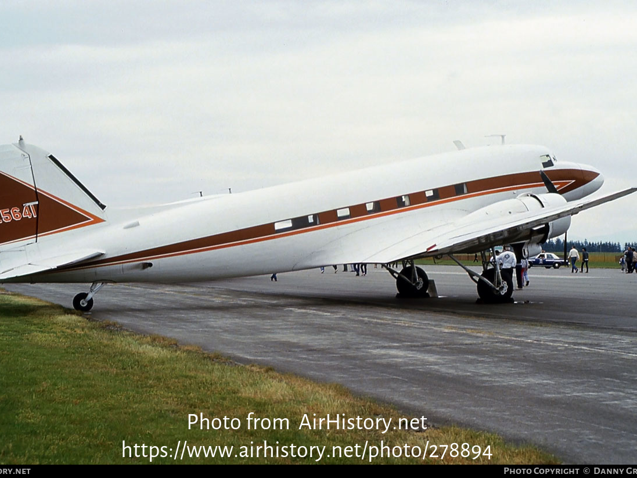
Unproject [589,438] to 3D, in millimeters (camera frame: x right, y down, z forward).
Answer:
(2661, 1961, 7280)

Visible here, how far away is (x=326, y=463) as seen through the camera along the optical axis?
654 cm

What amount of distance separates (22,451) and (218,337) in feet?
30.4

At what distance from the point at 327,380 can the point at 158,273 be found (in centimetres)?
1123

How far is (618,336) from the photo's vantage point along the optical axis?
1521 centimetres

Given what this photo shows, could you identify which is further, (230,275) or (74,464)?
(230,275)

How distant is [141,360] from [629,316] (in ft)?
43.9

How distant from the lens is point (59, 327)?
17.0 meters

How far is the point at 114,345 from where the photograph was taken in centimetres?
1394

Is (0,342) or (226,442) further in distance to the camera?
(0,342)

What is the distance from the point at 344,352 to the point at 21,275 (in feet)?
31.7

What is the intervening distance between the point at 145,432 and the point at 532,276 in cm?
4249

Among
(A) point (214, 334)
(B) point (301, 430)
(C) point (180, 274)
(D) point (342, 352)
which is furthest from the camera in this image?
(C) point (180, 274)

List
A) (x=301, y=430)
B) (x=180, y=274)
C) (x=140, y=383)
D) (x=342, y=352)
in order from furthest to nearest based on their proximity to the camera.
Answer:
(x=180, y=274) → (x=342, y=352) → (x=140, y=383) → (x=301, y=430)

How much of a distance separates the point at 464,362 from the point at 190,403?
5029 millimetres

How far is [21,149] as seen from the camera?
65.7 feet

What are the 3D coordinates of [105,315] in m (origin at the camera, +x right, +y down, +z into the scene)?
(-6.04, 2.16, 20.82)

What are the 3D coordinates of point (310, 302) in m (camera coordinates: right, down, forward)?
(-0.26, 2.18, 25.34)

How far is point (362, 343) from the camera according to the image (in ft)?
47.4

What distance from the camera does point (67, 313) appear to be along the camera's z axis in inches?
818

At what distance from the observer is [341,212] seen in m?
23.2

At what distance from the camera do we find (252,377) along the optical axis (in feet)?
35.0

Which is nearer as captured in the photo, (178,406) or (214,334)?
(178,406)
